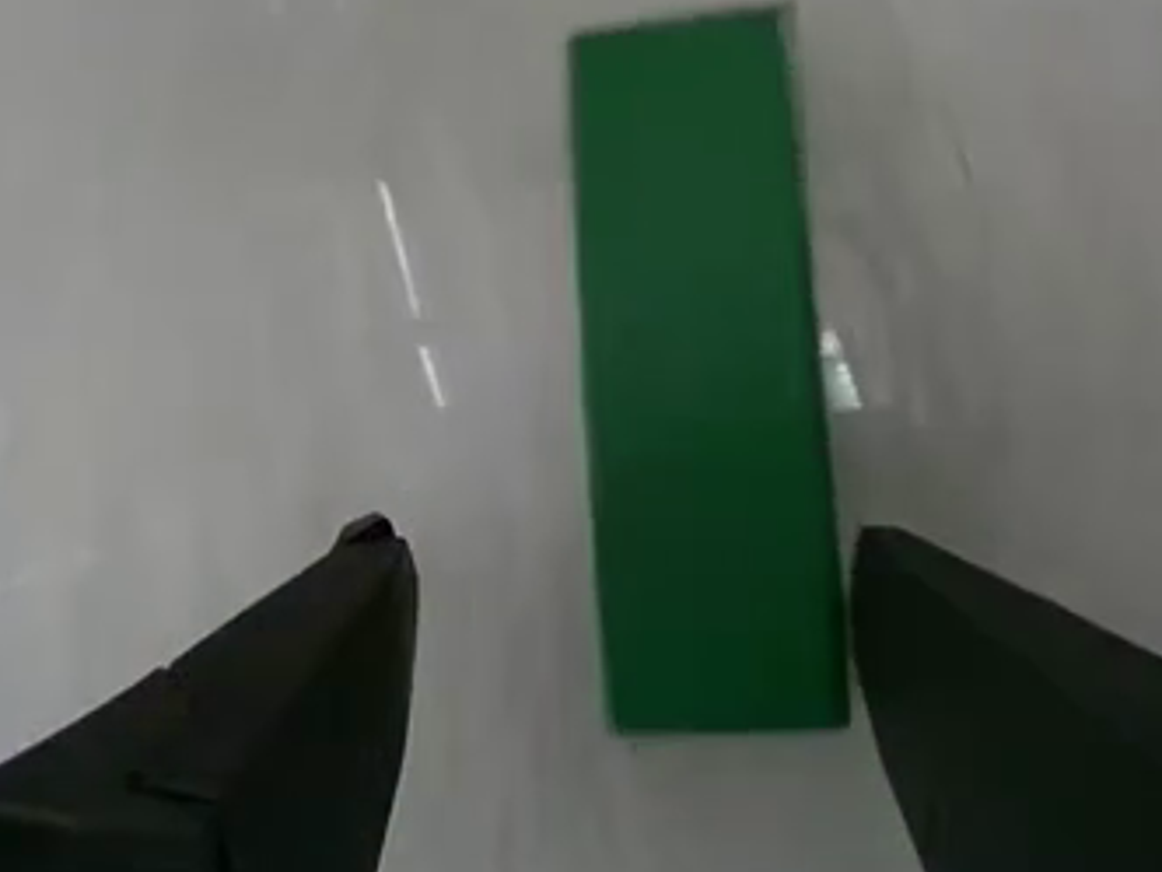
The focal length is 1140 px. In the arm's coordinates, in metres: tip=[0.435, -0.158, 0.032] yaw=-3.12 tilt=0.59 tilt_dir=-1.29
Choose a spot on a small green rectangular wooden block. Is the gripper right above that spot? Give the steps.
Small green rectangular wooden block: pixel (708, 365)
Where the gripper would land: (642, 573)
Offset right in the picture: about 0.007 m
Offset up in the picture: about 0.020 m
Picture right, in the arm's axes = (cos(yaw), sin(yaw)) = (cos(-3.12), sin(-3.12)) = (-1.000, -0.022)
Picture up, in the arm's axes = (-sin(yaw), cos(yaw)) = (0.022, -1.000)
Move = offset right * picture right + offset up * picture up = 0.007 * (-1.000, -0.022) + 0.020 * (0.022, -1.000) = (-0.007, -0.020) m
Target = tip + move = (0.435, -0.158) + (-0.007, -0.020) = (0.428, -0.178) m
Length of the move = sqrt((-0.007)^2 + (-0.020)^2) = 0.021 m
Lined up (within 0.02 m)? 0.021 >= 0.02, so no
